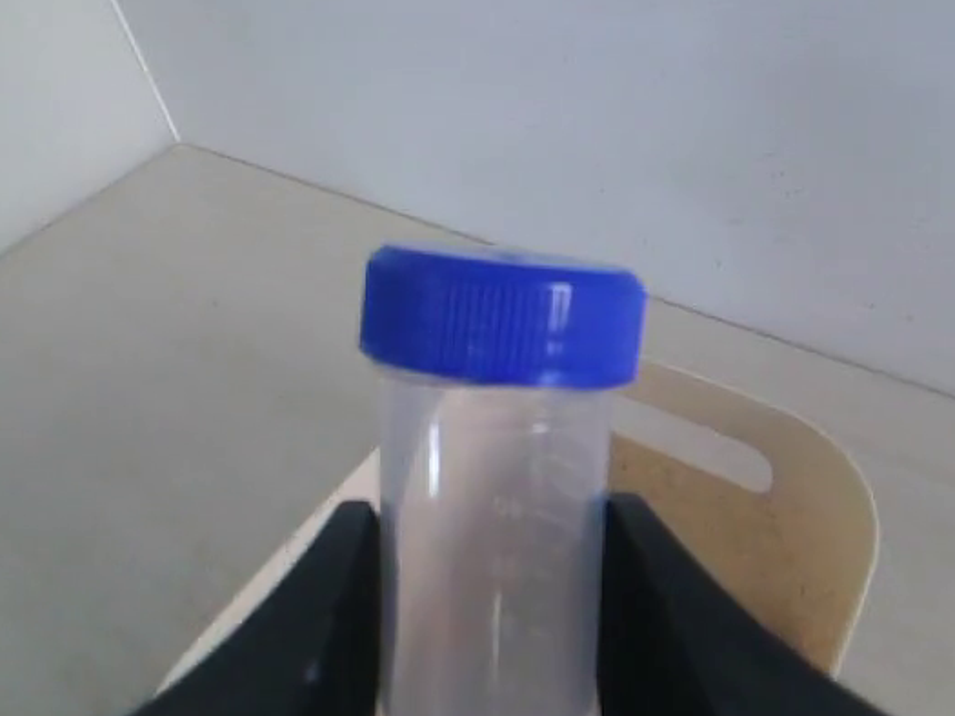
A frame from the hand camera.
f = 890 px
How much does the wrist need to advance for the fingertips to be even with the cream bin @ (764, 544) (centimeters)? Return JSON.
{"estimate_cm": 22.8}

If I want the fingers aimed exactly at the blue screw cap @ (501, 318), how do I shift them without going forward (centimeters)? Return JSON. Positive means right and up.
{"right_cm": 0.2, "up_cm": 3.9}

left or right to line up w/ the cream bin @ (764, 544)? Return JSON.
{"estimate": "right"}

